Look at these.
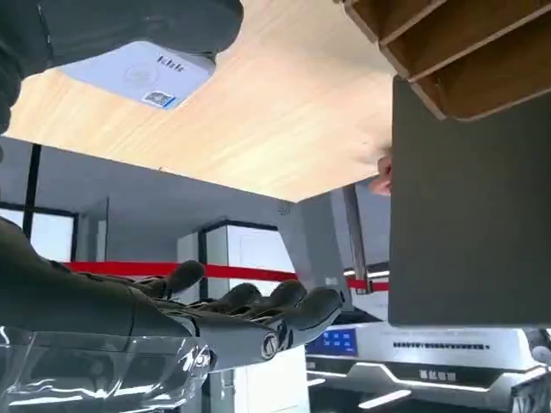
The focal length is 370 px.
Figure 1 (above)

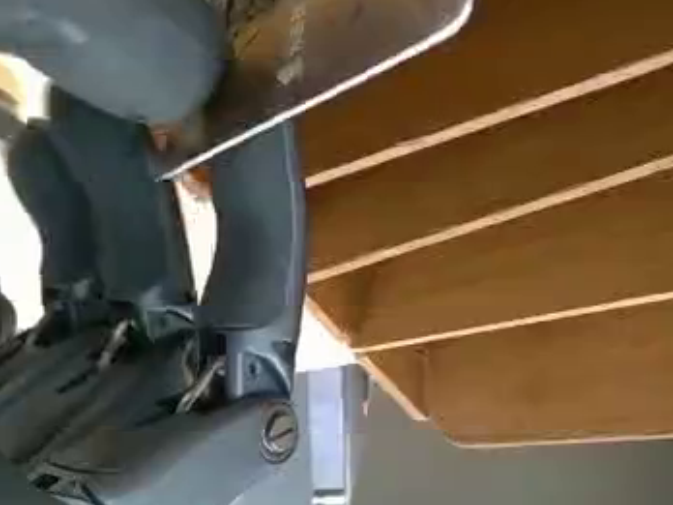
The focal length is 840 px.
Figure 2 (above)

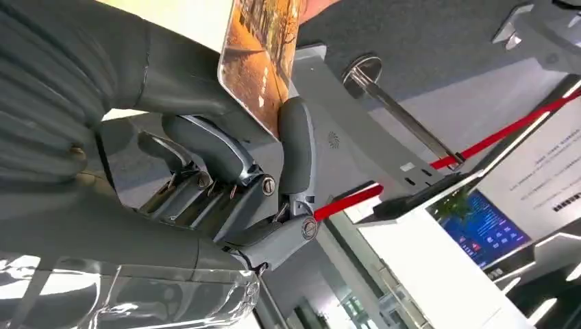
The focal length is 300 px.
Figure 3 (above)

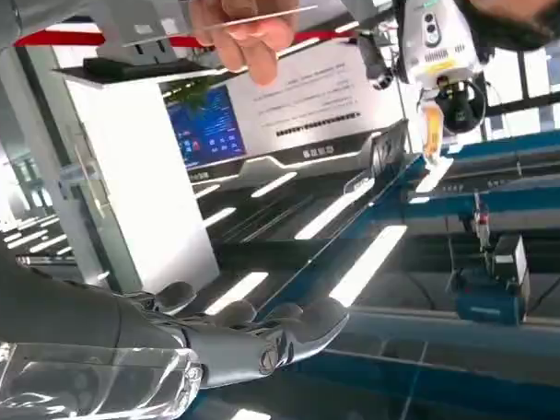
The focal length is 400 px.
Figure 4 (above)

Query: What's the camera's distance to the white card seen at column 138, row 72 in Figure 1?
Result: That's 0.305 metres.
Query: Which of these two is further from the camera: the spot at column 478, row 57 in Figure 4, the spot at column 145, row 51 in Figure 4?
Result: The spot at column 478, row 57 in Figure 4 is farther.
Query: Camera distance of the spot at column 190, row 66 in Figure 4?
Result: Estimated at 1.316 metres.
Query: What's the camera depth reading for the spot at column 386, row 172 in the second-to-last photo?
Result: 1.137 metres or so.
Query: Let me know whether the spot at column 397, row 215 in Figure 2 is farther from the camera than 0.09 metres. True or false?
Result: true
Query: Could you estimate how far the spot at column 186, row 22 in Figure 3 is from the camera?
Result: About 0.448 metres.
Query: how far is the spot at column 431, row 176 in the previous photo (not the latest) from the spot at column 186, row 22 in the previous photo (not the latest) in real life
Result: Around 0.959 metres.
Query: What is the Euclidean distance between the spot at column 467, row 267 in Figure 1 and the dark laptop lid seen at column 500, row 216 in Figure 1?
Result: It's about 0.038 metres.
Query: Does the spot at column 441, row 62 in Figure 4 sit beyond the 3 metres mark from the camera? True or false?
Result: false
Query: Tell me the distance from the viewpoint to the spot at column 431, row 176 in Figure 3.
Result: Its depth is about 1.083 metres.
